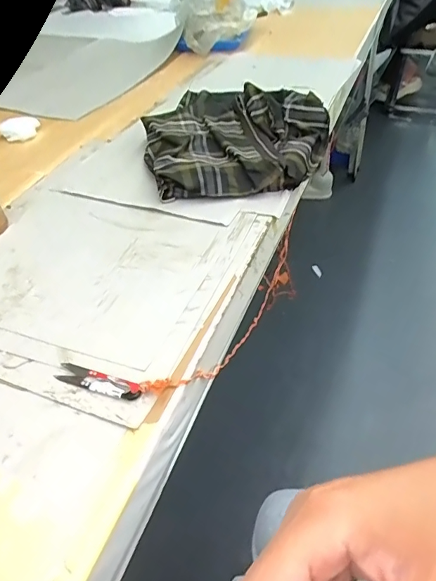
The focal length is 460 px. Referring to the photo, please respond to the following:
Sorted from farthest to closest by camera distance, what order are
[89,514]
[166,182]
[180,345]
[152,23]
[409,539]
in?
[152,23] > [166,182] > [180,345] > [89,514] > [409,539]

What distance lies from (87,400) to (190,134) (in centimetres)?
53.2

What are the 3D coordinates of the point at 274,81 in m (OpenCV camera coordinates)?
(0.139, -0.514, 1.126)

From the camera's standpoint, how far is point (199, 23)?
121.3cm

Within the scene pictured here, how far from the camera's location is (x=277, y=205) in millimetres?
713

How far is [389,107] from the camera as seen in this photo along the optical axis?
225.4 centimetres

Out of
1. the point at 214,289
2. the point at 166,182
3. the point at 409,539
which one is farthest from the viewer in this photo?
the point at 166,182

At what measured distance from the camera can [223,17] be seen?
1.178 meters

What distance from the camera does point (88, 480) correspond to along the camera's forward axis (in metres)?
0.415

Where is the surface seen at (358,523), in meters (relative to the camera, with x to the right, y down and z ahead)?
(0.052, 0.086, 0.168)

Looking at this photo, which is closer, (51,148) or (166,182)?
(166,182)

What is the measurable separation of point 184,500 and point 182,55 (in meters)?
1.180

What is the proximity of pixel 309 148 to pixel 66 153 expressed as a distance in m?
0.473

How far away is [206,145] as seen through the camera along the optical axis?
0.816 metres

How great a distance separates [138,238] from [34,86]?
3.548 ft

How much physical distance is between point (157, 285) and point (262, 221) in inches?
7.57

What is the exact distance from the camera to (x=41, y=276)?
2.072ft

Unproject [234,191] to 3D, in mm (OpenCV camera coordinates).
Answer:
(26, -156, 723)

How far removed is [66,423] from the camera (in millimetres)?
461

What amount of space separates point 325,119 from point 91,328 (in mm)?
554

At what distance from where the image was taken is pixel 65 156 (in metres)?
0.889

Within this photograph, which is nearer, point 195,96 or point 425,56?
point 195,96

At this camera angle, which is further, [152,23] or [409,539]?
[152,23]
